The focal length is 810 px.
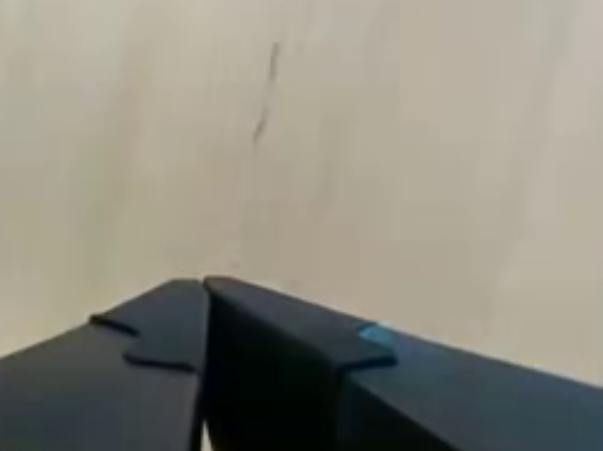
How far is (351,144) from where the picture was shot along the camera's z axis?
0.189m

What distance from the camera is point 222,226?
0.182 meters

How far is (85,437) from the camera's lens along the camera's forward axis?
0.047 m

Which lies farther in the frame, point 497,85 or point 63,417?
point 497,85

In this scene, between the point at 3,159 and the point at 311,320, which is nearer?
the point at 311,320

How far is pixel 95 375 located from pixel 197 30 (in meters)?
0.128

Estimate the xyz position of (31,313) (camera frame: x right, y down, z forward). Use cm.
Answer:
(-6.0, 2.0, 17.2)

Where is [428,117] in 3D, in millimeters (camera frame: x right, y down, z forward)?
(28, -25, 193)

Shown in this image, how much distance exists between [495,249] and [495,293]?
11 millimetres

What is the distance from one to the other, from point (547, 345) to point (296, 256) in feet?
0.213

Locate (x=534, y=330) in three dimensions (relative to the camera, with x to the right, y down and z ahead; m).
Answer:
(0.053, 0.024, 0.206)

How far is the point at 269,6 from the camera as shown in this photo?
18.0 cm

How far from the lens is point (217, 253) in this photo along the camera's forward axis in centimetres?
18.2

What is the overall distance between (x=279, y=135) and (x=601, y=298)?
0.287ft

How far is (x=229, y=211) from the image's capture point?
182 mm

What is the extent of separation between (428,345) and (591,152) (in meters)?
0.145

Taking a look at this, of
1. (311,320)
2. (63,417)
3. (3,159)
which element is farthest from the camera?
(3,159)

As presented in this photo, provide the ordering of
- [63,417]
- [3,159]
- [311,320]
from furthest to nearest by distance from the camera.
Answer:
[3,159] > [311,320] > [63,417]

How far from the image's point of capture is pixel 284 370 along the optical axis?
0.250ft

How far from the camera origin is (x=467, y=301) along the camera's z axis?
0.658 ft

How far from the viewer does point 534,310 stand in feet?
0.675

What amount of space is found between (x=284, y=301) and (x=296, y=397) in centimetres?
2.3
